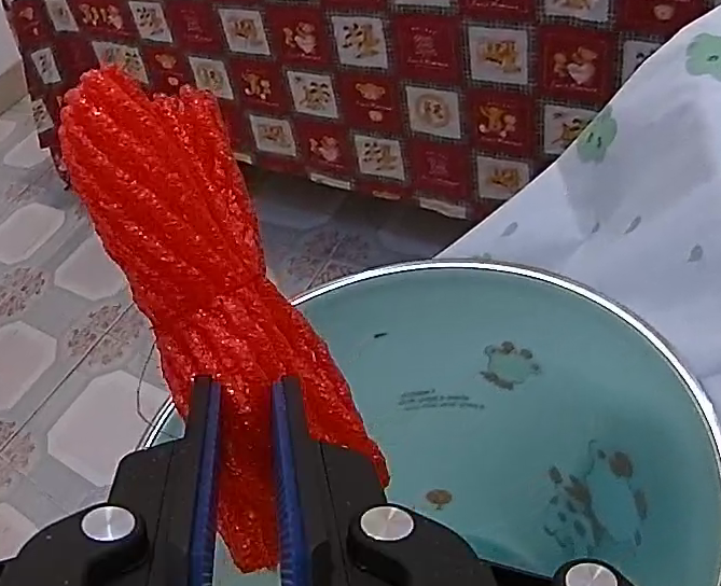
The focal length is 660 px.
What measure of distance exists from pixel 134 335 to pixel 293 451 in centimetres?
109.1

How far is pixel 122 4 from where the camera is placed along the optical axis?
0.978 metres

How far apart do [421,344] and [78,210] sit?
1.305 meters

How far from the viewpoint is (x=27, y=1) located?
3.542ft

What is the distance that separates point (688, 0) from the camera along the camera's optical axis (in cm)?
58.3

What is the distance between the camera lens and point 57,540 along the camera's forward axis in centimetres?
6.9

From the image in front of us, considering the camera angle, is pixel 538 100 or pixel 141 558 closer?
pixel 141 558

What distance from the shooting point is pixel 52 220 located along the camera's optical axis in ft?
4.627

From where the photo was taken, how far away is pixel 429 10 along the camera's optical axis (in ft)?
2.465

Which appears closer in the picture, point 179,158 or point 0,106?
point 179,158

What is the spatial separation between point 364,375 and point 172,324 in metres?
0.196

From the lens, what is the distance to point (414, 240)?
116.4 centimetres

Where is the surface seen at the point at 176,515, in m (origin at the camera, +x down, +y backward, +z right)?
(0.029, -0.081, -0.023)

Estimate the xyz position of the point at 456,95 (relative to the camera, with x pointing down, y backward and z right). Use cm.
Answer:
(-25.0, -82.7, 12.9)

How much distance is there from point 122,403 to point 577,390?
0.886 metres

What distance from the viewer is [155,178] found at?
12.9 cm

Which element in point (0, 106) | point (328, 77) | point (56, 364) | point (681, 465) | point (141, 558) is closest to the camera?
point (141, 558)

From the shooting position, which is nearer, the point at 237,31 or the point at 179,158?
the point at 179,158

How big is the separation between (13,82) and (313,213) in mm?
1350

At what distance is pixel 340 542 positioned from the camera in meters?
0.079

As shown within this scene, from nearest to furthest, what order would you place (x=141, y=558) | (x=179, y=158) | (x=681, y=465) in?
(x=141, y=558), (x=179, y=158), (x=681, y=465)

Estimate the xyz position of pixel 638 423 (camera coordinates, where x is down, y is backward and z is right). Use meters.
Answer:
(0.055, -0.254, 0.116)

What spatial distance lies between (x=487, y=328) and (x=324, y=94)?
0.713m
